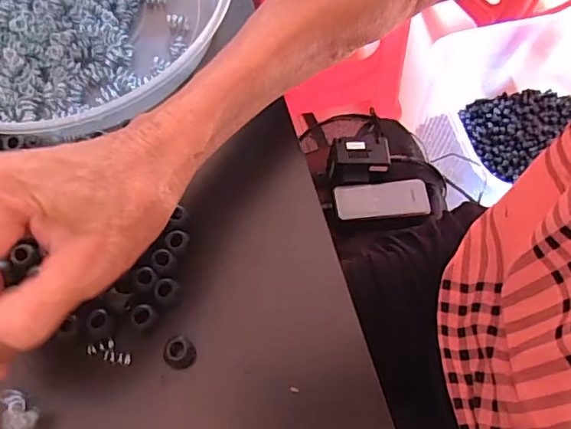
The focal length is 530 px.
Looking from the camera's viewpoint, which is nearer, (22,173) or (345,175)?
(22,173)

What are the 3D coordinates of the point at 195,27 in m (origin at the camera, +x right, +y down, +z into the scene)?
(-0.065, -0.134, 0.379)

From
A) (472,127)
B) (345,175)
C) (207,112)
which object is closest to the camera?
(207,112)

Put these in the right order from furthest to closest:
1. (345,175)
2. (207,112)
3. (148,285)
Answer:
(345,175) → (148,285) → (207,112)

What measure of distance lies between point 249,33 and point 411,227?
525mm

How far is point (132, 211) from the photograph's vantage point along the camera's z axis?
0.219 metres

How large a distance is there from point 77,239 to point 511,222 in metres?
0.329

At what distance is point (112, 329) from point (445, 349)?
273mm

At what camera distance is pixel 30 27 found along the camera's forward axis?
1.117 feet

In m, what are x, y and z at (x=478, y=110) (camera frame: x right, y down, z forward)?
(0.458, -0.247, 1.251)

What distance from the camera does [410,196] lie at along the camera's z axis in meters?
0.741

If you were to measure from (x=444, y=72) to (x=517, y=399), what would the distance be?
95.2cm

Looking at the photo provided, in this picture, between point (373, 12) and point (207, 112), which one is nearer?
point (207, 112)

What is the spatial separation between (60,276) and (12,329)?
0.025m

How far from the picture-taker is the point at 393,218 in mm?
737

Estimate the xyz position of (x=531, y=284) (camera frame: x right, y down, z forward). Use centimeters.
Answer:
(17.2, 4.9, 36.8)

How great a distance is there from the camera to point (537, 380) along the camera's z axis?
354 mm

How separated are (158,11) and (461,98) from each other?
1.015 meters

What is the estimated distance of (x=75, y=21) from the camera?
351 mm

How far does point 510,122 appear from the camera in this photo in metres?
1.224

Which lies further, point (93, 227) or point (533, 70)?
point (533, 70)

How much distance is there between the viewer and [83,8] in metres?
0.353

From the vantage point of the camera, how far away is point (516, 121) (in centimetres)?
122.8
